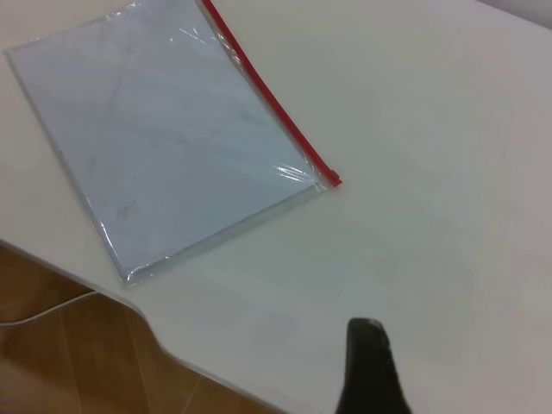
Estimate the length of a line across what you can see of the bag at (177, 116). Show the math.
Real size ~ 23.4 cm
Opposite edges: (66, 173), (257, 75)
Apparent size = sqrt((257 - 66)**2 + (173 - 75)**2) = 215 px
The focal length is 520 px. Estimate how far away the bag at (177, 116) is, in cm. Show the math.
Depth = focal length * real size / apparent size = 520 * 23.4 / 215 = 56.6 cm
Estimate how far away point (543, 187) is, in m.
0.57
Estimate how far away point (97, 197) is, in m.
0.51
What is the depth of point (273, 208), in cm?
52.3
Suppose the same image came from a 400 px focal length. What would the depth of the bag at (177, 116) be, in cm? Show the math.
Depth = focal length * real size / apparent size = 400 * 23.4 / 215 = 43.5 cm
